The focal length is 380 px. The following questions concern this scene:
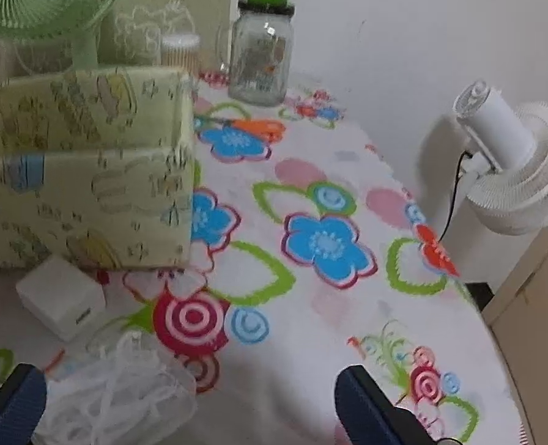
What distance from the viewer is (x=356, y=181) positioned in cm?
39.1

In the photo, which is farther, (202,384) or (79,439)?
(202,384)

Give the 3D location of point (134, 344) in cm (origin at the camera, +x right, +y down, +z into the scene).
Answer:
(-7.5, 6.6, 18.7)

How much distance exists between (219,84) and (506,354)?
1.31 meters

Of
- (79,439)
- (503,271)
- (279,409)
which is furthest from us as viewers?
(503,271)

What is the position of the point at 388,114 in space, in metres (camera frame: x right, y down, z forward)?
(0.237, -0.219, 0.718)

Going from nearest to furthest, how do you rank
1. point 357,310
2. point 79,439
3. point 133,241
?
point 79,439 < point 133,241 < point 357,310

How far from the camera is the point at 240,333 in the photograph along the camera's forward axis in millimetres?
231

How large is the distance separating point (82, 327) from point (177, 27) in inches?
19.48

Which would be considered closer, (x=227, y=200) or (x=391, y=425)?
(x=391, y=425)

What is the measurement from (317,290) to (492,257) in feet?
3.74

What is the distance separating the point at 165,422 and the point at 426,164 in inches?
31.88

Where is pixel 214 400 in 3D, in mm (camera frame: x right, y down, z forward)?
(-30, 100, 193)

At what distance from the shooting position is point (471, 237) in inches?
41.47

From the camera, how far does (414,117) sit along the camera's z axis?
0.73m

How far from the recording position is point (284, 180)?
367mm

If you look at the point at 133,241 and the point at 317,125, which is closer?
the point at 133,241

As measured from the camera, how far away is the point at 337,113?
522 mm

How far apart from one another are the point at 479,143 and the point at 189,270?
0.58 m

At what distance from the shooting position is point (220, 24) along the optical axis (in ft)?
1.77

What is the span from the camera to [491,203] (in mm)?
614

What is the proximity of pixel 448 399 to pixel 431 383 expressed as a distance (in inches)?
0.71

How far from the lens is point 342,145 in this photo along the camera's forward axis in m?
0.45
